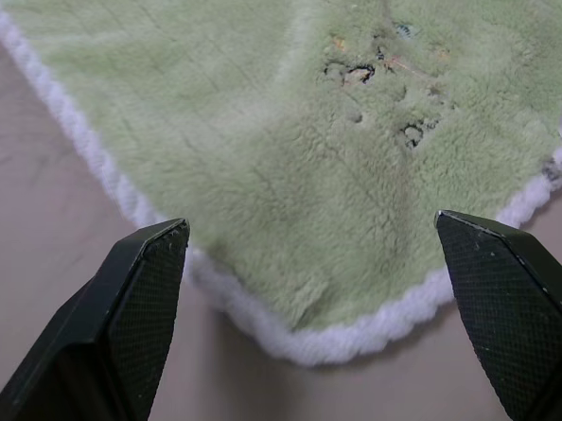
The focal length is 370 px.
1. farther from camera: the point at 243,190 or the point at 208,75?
the point at 208,75
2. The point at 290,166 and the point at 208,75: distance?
approx. 50 millimetres
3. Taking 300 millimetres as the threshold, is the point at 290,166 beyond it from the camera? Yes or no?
no
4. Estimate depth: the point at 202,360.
approx. 102 millimetres
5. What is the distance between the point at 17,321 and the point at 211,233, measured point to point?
approx. 59 millimetres
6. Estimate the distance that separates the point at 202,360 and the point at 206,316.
approx. 12 millimetres
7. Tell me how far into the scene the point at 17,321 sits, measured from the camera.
approx. 104 millimetres
